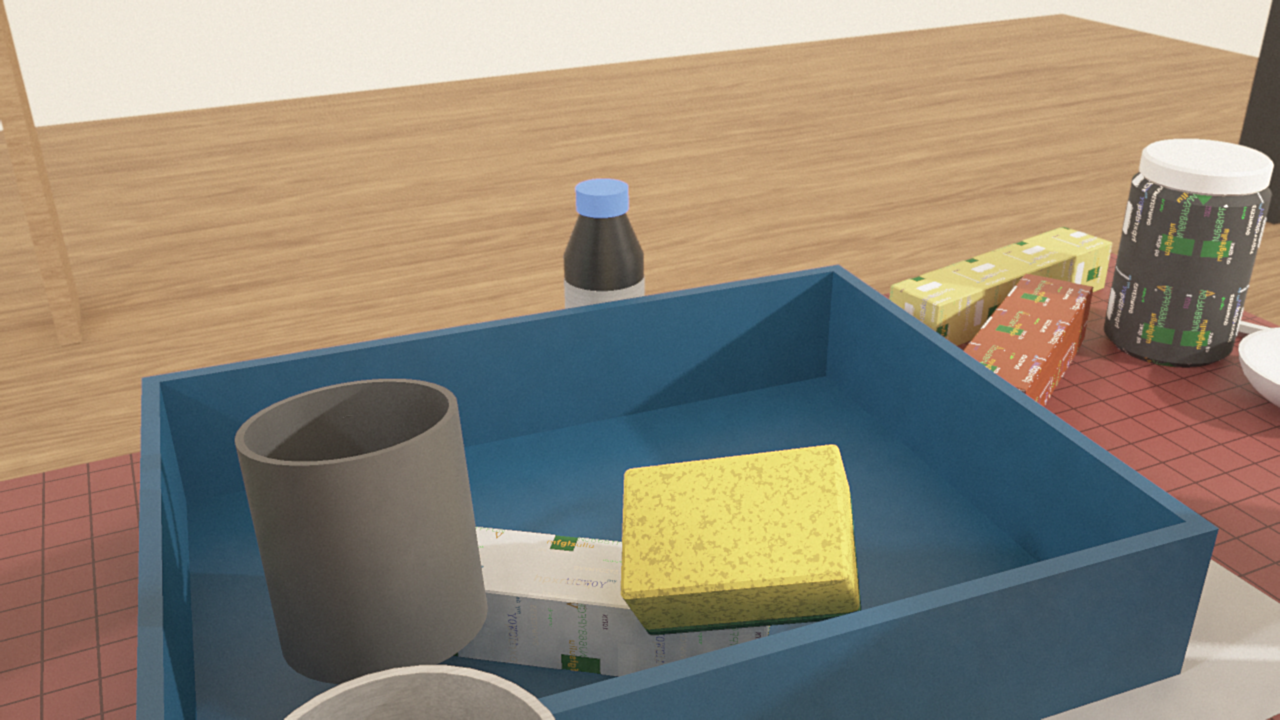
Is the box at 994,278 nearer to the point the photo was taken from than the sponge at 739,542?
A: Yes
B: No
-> B
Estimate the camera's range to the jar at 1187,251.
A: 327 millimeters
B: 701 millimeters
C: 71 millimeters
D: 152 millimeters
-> B
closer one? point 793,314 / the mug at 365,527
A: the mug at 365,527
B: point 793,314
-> A
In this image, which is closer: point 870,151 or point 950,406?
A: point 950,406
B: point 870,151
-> A
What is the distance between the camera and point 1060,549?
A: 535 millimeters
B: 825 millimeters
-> A
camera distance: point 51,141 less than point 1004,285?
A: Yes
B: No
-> B
